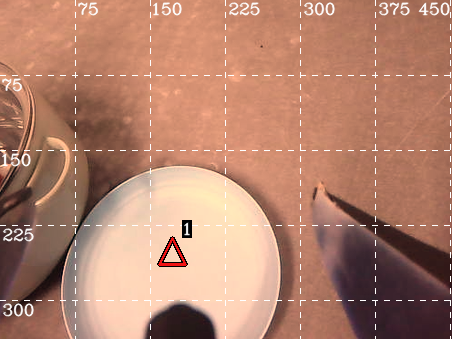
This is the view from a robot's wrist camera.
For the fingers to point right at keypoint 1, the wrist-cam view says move down.
